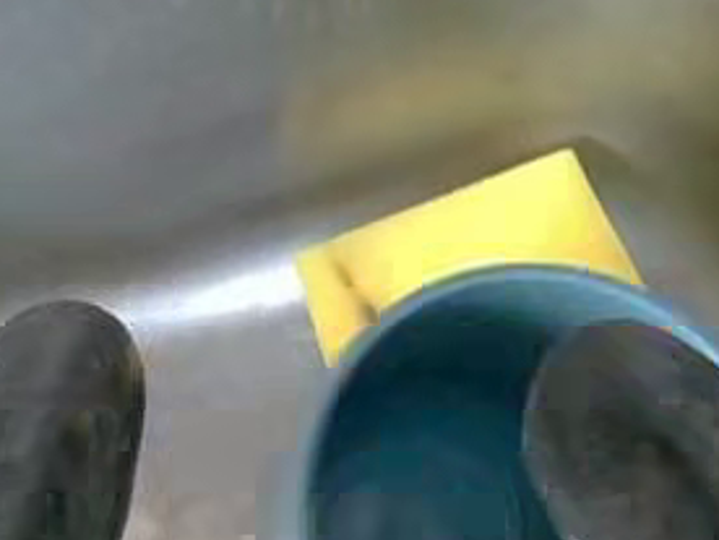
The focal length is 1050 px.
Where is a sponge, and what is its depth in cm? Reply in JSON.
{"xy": [535, 212], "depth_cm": 31.5}
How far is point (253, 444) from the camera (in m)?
0.335
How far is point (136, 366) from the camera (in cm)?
9.9
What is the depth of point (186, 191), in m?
0.327
